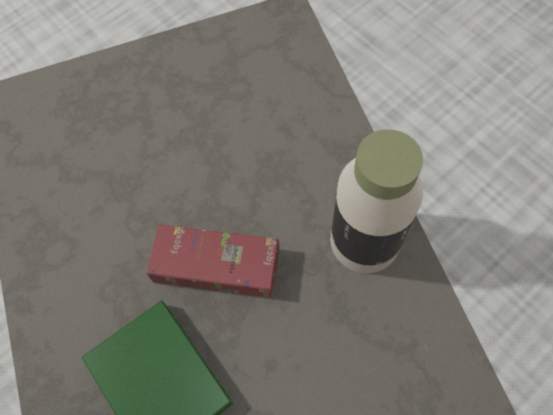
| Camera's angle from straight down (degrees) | 24° |
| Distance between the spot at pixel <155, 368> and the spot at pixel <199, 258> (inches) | 2.6 inches |
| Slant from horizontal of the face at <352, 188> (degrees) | 69° |
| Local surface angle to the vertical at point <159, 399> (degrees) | 90° |
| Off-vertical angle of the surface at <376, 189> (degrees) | 0° |
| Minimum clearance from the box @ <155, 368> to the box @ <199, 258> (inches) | 0.5 inches |
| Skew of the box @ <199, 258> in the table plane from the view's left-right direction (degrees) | 8° |
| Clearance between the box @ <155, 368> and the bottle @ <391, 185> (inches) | 3.9 inches |
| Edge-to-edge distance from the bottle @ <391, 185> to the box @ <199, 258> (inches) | 1.3 inches |
